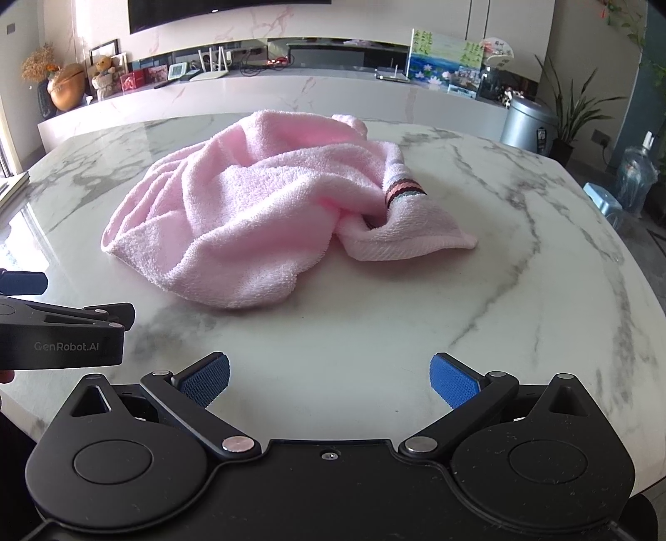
[INFO] the point at (322, 272) distance from viewpoint: 8.8 inches.
[INFO] the point at (589, 307) range from camera: 8.3 inches.
[INFO] the point at (509, 113) depth estimate: 42.1 inches.
[INFO] farther target (the point at (357, 410), the point at (132, 53)): The point at (132, 53).
[INFO] depth at the point at (494, 86): 45.9 inches.
[INFO] estimated depth of the point at (90, 266): 8.6 inches.
